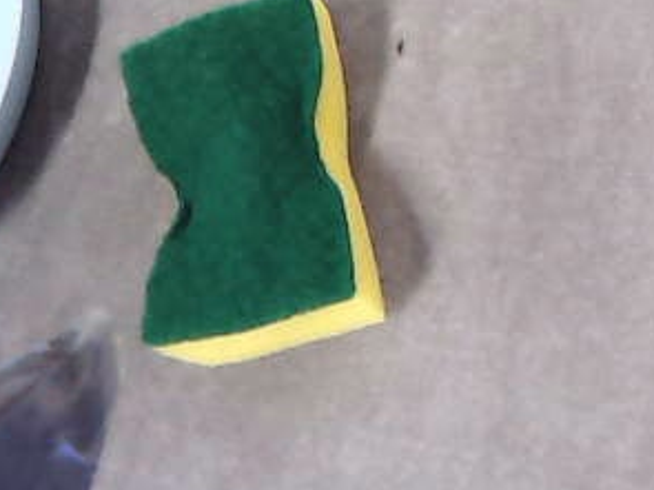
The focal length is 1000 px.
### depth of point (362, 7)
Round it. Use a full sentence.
Measured from the camera, point (362, 7) is 0.33 meters away.

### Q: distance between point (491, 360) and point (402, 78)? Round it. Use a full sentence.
The real-world distance between point (491, 360) and point (402, 78) is approximately 0.09 meters.

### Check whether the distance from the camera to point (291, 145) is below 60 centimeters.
Yes.

